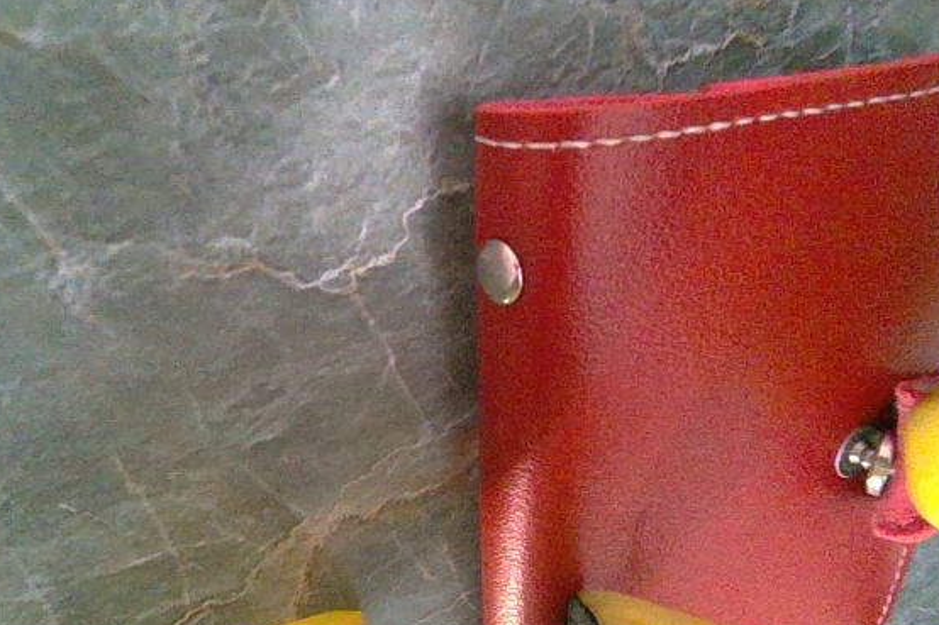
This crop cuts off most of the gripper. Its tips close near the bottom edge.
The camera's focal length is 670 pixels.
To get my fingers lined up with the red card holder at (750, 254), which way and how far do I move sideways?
right by 3.0 centimetres
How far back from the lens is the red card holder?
7.2 centimetres
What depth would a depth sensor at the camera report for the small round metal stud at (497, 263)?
6.7 centimetres
